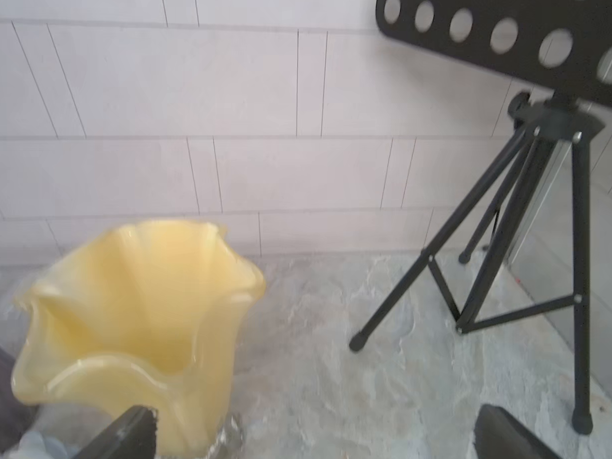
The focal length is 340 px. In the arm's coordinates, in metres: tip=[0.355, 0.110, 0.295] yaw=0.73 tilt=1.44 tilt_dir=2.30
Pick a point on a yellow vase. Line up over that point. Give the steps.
Yellow vase: pixel (137, 322)
Going straight down, the gripper lands: below the image
Gap right in the image ≈ -0.145 m
Gap up in the image ≈ 0.132 m
Image right, in the arm's axes = (cos(yaw), sin(yaw)) = (cos(0.73), sin(0.73)) = (0.745, 0.667)
Image up, in the arm's axes = (-sin(yaw), cos(yaw)) = (-0.667, 0.745)
Move = gap right × image right + gap up × image up = -0.145 × (0.745, 0.667) + 0.132 × (-0.667, 0.745) = (-0.196, 0.002) m
Target = tip + move = (0.355, 0.110) + (-0.196, 0.002) = (0.159, 0.112) m
Length of the move = √((-0.196)² + 0.002²) = 0.196 m
Lined up before moving (within 0.02 m)? 0.196 ≥ 0.02, so no
